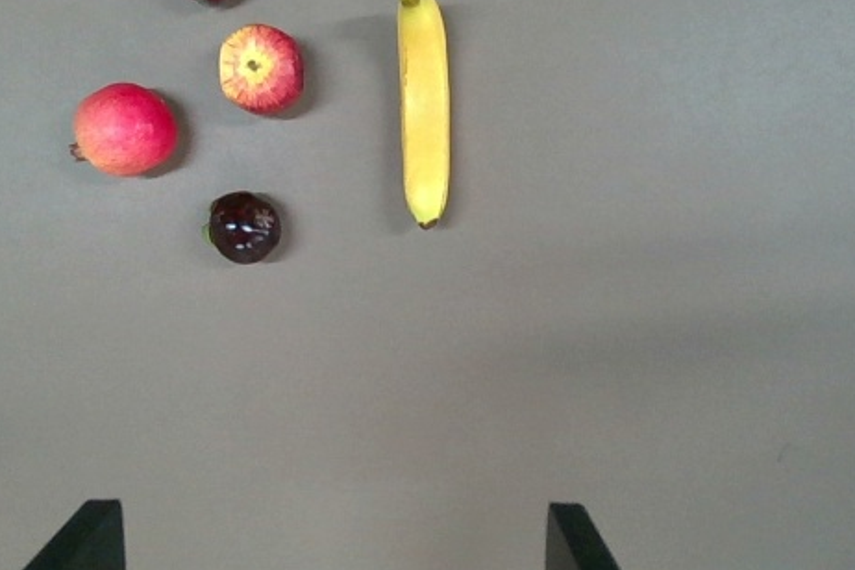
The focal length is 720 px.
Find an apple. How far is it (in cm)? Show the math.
Pixel: (263, 67)
Edge pixels: (260, 24), (260, 113)
Size in pixels = 113 − 24 = 89 px
Physical size ≈ 6.8 cm
Distance from the camera = focal length × physical size ÷ size in pixels = 720 × 6.8 ÷ 89 = 55.0 cm
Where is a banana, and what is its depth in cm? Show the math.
Pixel: (421, 100)
Edge pixels: (401, 103), (451, 101)
Size in pixels = √((451 − 401)² + (103 − 101)²) = 50 px
Physical size ≈ 4.1 cm
Distance from the camera = focal length × physical size ÷ size in pixels = 720 × 4.1 ÷ 50 = 59.0 cm
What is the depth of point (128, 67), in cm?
62.3
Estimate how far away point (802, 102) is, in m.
0.60
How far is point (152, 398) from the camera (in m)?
0.66
